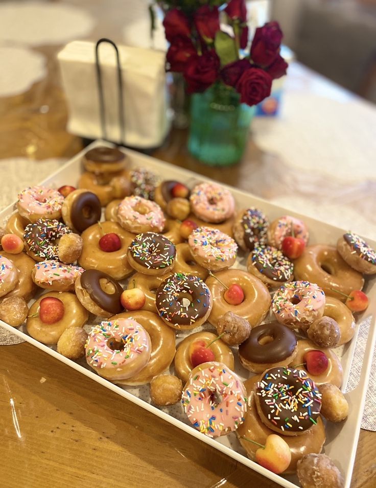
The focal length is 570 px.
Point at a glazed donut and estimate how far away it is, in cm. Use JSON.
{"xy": [262, 432], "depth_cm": 52.0}
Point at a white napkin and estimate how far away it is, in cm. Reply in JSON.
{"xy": [133, 90], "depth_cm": 78.2}
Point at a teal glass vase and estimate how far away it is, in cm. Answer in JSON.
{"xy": [218, 126], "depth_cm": 82.9}
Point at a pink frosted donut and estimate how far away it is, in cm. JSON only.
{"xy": [214, 399], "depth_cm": 52.6}
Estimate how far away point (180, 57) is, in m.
0.718
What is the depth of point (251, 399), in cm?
53.9
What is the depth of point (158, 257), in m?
0.610
